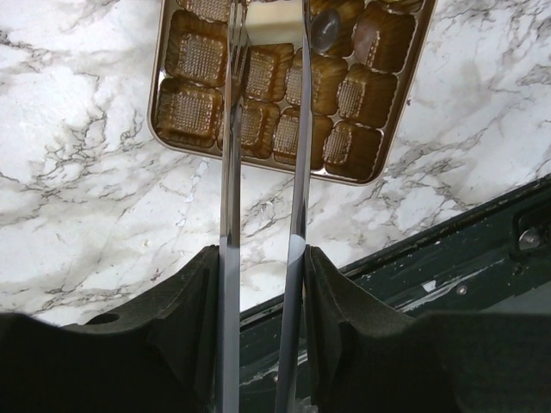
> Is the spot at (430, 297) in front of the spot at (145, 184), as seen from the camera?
No.
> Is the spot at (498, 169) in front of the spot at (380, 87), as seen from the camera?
No.
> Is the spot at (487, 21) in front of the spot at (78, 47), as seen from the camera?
No.
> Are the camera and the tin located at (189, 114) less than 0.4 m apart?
Yes.
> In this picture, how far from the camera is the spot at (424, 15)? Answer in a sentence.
The distance between the camera and the spot at (424, 15) comes out to 0.248 m.
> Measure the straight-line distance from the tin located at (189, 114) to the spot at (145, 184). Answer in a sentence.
The 3D distance between the tin located at (189, 114) and the spot at (145, 184) comes to 0.072 m.
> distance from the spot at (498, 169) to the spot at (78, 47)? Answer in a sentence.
The distance of the spot at (498, 169) from the spot at (78, 47) is about 0.416 m.
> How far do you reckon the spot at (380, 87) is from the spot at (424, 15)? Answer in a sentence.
A string stretched from the spot at (380, 87) to the spot at (424, 15) would measure 0.057 m.
